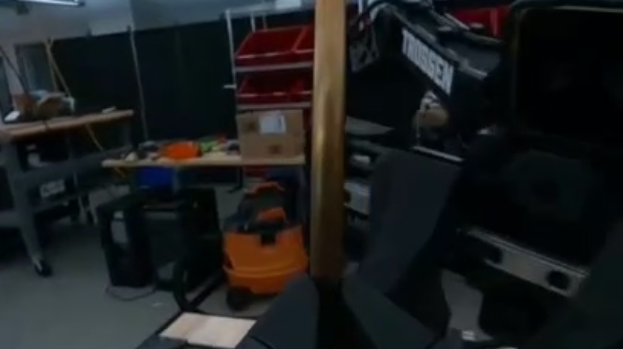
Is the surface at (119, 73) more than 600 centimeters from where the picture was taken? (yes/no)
No.
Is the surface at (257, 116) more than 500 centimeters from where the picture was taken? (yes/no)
No.
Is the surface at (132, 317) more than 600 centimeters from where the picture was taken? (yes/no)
No.
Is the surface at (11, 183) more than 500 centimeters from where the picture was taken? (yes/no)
No.
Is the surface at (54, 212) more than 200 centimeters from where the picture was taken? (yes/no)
Yes.
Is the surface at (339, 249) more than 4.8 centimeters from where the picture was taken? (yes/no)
Yes.
